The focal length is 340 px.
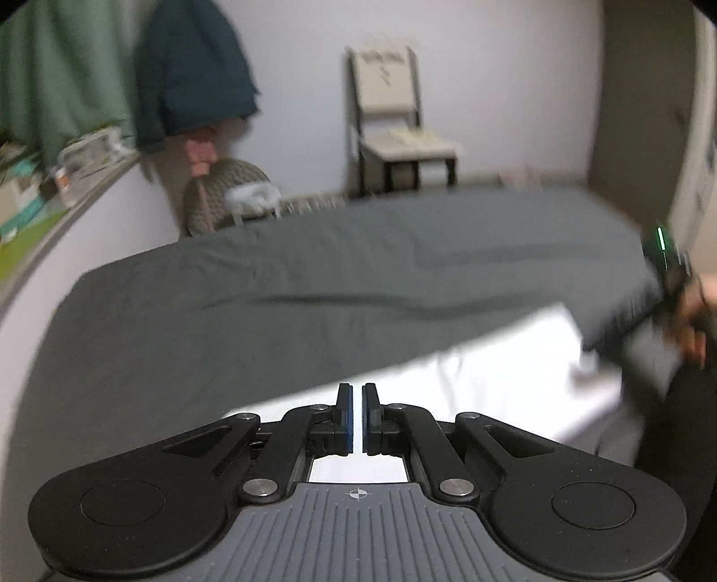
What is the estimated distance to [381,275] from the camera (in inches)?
20.71

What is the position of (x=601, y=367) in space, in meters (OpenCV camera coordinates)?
(0.329, 0.077, 0.354)

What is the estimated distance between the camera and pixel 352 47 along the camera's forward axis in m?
1.337

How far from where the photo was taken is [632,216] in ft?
6.419

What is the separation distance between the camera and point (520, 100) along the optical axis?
1.708 metres

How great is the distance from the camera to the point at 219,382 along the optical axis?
38.7 cm

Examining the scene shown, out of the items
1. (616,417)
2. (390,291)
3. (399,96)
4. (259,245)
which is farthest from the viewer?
(399,96)

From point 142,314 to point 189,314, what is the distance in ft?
0.339

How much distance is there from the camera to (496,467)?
0.066m

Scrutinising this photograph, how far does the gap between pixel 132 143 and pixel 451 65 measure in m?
1.692

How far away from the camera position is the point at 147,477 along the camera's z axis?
5.6 cm

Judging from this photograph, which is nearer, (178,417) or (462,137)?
(178,417)

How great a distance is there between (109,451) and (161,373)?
13.5 cm

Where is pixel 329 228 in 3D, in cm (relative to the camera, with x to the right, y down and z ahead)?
(-4.8, -16.1, 65.2)

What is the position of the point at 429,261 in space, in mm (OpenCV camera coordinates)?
(126, -81, 548)

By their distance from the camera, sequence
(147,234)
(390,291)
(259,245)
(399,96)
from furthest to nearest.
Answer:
(399,96) > (147,234) > (259,245) > (390,291)

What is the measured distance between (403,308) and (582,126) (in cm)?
270.1

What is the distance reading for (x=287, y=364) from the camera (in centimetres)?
40.5

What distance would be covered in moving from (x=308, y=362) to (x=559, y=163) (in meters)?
2.649

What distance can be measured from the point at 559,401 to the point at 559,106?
2.490 meters

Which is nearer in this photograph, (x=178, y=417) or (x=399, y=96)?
(x=178, y=417)

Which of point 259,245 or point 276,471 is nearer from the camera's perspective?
point 276,471

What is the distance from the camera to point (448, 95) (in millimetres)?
1614
